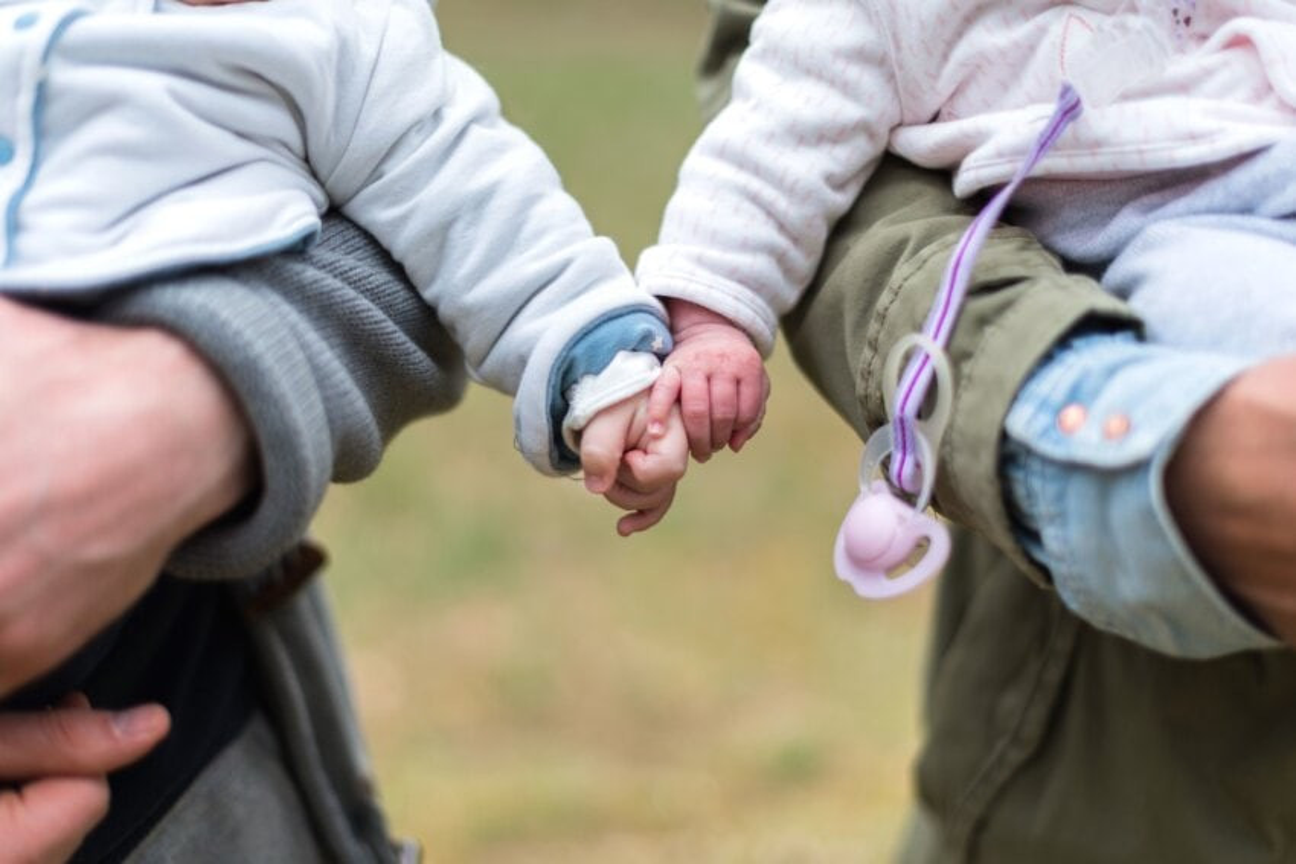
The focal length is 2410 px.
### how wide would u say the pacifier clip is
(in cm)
2.0

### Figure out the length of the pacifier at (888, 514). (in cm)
9.1

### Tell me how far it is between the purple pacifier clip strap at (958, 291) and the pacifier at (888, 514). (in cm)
8.0

